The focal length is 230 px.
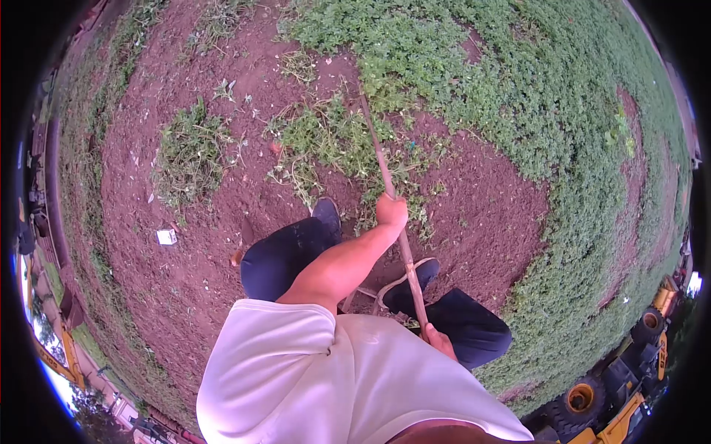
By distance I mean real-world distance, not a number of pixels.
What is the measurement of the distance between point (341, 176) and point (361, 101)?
0.822ft

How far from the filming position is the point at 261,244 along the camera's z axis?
1.344 feet

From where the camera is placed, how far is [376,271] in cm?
87.3

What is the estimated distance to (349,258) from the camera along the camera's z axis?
391 mm

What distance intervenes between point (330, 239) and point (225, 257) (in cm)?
53.8

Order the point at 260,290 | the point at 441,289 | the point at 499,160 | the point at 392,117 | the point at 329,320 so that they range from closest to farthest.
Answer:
the point at 329,320 < the point at 260,290 < the point at 392,117 < the point at 499,160 < the point at 441,289

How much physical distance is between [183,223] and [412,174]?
0.991 meters

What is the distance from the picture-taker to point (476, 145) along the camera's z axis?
723mm

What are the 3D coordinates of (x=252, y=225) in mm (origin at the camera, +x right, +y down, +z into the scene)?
(-424, 23, 814)

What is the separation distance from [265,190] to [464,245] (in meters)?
0.787

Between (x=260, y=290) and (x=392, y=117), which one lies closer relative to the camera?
(x=260, y=290)

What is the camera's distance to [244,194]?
753 mm

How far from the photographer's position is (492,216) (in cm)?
80.2

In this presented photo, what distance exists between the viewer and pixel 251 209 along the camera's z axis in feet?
2.539

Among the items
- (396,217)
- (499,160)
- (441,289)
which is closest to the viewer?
(396,217)

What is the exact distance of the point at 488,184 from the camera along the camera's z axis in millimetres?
758

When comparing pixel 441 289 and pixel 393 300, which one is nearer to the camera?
pixel 393 300

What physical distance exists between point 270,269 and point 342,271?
0.385ft

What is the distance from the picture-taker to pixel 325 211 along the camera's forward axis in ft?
2.442

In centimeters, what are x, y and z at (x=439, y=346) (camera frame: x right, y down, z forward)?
(17.8, 28.9, 43.9)

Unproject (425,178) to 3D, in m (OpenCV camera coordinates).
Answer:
(0.213, -0.139, 0.731)

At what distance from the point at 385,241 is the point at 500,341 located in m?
0.424

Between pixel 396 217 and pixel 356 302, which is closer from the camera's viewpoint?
pixel 396 217
